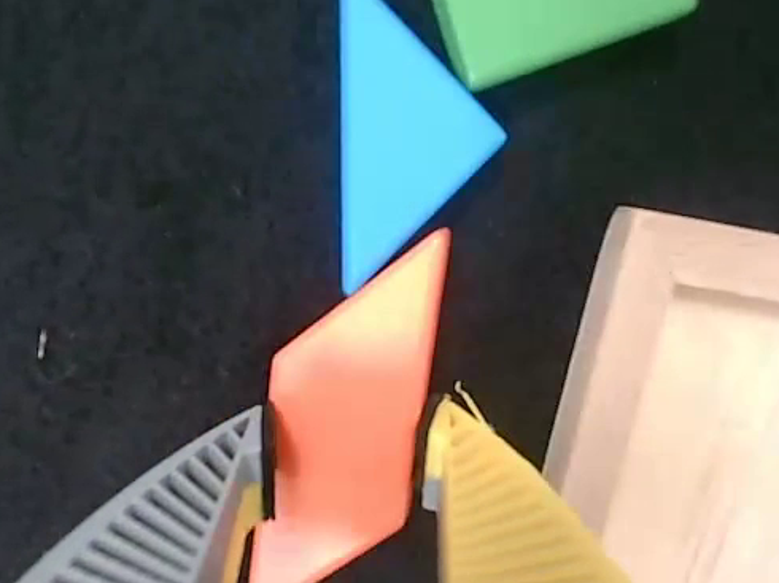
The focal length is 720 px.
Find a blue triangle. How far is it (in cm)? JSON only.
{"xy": [401, 129], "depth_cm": 10.4}
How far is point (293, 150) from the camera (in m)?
0.11
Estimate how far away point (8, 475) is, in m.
0.12
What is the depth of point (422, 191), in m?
0.11
